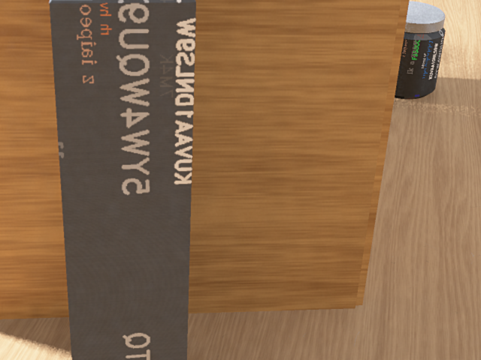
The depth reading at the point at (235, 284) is 25.4 in.
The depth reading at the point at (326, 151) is 23.4 in.
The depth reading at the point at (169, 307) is 15.1 in.
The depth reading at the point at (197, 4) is 21.0 in.
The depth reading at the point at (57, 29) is 12.3 in.
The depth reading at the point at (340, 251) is 25.2 in.
